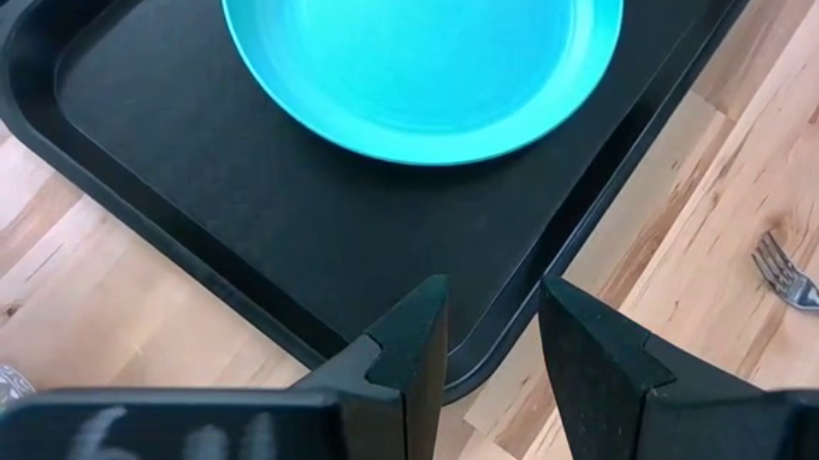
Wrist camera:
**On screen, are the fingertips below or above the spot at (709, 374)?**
above

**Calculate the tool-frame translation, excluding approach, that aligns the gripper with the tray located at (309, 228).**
left by 0.102 m, down by 0.049 m

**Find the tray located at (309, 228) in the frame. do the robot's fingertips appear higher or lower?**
lower

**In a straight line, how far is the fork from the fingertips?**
0.305 m

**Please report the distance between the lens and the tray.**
0.286 m

